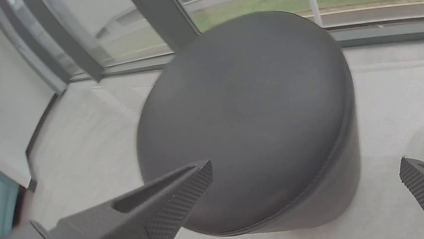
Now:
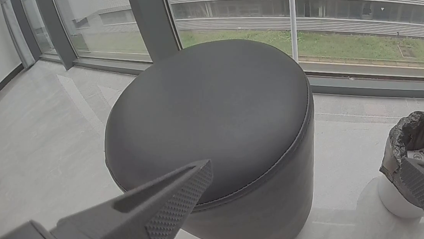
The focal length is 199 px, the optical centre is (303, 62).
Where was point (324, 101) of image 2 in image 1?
[355, 54]
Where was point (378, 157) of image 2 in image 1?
[423, 109]
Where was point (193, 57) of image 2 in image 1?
[208, 45]
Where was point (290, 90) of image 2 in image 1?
[321, 60]
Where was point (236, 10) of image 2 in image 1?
out of view
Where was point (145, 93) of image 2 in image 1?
[167, 98]
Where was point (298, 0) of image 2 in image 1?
out of view
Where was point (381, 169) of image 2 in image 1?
out of view
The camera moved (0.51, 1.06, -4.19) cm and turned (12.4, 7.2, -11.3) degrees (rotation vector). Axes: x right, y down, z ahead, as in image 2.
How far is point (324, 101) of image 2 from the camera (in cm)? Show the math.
In image 1: (355, 54)
Lens distortion: small
With the camera's turn undone = (355, 54) rotated by (-12.4, -7.2, 11.3) degrees = (326, 105)
Disparity in y = 105 - 101 = 4 px, too small to triangulate
Estimated depth ≈ 86.0 cm
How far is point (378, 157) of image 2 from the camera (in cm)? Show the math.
In image 1: (423, 109)
Lens distortion: too large to triangulate
Estimated depth ≈ 62.5 cm
